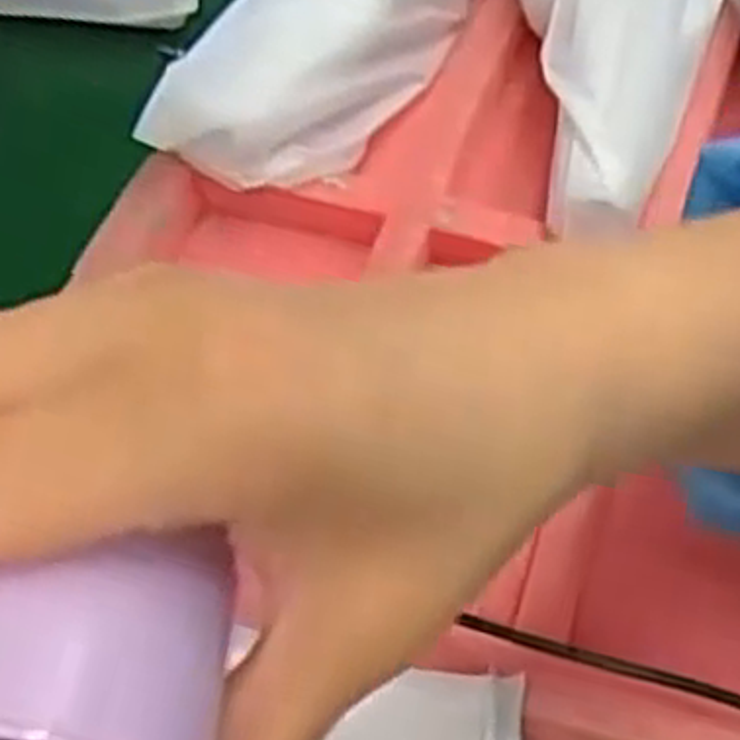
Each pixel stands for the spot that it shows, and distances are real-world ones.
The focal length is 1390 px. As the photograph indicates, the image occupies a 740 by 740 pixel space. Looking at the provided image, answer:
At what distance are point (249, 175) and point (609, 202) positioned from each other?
12.1 cm

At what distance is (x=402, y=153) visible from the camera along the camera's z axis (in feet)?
1.621

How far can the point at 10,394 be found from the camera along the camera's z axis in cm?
20.2

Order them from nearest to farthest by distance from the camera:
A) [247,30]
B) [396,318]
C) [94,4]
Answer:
[396,318], [247,30], [94,4]

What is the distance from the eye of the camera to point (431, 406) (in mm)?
218

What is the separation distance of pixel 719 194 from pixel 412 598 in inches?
7.69

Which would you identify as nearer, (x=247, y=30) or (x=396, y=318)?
(x=396, y=318)

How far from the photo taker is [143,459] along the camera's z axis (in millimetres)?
192

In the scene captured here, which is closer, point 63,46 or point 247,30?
point 247,30

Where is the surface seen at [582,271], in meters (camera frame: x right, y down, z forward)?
(0.041, -0.019, 0.268)

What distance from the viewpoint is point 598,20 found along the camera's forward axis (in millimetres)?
483

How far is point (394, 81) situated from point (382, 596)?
32.1cm

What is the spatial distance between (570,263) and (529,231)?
207 mm

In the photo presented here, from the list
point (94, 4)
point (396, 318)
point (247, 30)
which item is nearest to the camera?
point (396, 318)

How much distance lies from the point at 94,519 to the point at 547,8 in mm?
362

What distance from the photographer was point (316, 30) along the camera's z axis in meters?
0.489

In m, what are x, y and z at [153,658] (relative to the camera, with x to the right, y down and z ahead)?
(-0.031, 0.041, 0.196)

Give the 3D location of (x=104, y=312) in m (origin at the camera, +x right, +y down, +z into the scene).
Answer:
(-0.039, -0.008, 0.207)

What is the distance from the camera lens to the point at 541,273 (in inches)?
10.43

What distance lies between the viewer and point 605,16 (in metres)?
0.483

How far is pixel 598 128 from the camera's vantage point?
1.521 ft
